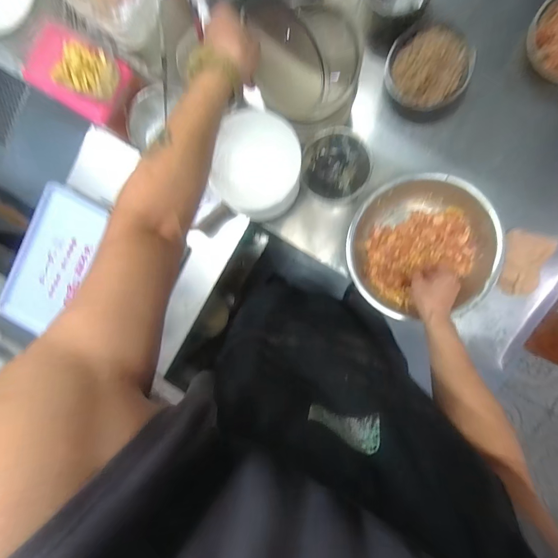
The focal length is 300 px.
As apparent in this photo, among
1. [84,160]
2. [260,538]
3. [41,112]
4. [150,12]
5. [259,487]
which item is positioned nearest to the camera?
[260,538]

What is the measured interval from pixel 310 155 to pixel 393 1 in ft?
1.301

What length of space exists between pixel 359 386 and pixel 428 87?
0.652 metres

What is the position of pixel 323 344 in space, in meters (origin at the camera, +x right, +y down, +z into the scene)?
(0.063, 0.092, 0.416)

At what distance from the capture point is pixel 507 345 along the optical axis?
710 mm

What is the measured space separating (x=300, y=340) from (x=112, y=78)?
63.6cm

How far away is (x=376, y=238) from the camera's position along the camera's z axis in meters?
0.709

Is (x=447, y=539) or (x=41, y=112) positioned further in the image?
(x=41, y=112)

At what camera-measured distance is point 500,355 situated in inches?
27.90

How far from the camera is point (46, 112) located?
5.382 feet

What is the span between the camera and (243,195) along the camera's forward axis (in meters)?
0.647

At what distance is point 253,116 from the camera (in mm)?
573

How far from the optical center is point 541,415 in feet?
4.652

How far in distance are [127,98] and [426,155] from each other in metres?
0.707

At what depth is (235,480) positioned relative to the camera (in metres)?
0.187

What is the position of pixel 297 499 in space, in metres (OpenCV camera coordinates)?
(0.012, 0.149, 0.199)

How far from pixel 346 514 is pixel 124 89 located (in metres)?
0.800

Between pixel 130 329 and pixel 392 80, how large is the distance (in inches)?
29.25

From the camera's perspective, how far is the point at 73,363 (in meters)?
0.185

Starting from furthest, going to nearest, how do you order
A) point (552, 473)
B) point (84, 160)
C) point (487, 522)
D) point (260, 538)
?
point (552, 473)
point (84, 160)
point (487, 522)
point (260, 538)

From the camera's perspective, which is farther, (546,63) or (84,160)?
(84,160)

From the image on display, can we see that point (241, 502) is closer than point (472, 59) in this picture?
Yes

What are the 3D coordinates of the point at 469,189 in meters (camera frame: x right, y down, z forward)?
(0.402, -0.188, 0.622)
